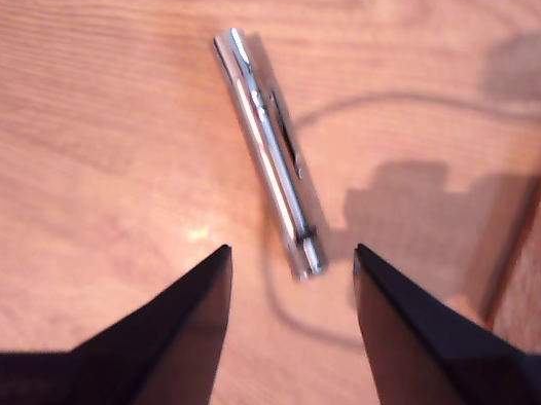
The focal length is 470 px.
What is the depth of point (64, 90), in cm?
23.4
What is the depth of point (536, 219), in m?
0.19
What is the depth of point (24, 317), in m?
0.23
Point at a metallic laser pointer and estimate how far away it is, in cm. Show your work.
Position in the image: (256, 97)
Edges: (232, 29), (319, 274)
Span in the image = sqrt((319 - 232)^2 + (274 - 29)^2) = 260 px
Actual span: about 11.3 cm
Depth = focal length * actual span / span in the image = 470 * 11.3 / 260 = 20.4 cm
